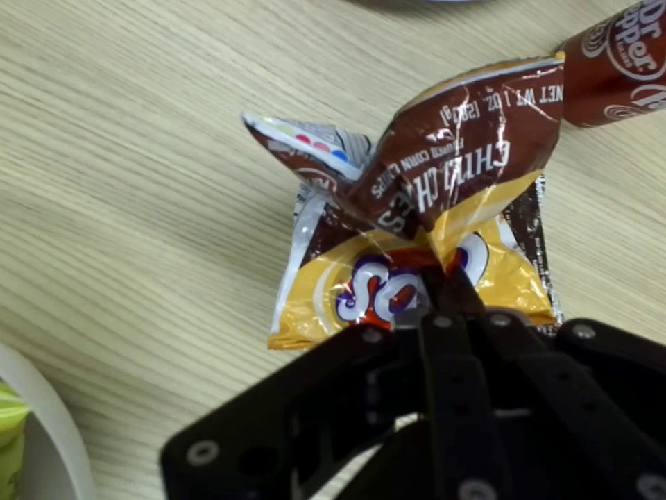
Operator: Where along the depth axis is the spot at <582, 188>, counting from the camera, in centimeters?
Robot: 31.7 centimeters
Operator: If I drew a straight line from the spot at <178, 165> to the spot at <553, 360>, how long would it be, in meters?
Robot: 0.205 meters
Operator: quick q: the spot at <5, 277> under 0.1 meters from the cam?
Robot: no
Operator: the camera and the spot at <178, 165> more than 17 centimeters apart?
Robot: yes
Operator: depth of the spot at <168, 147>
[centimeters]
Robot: 25.2 centimeters
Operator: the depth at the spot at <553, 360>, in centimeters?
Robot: 10.2 centimeters
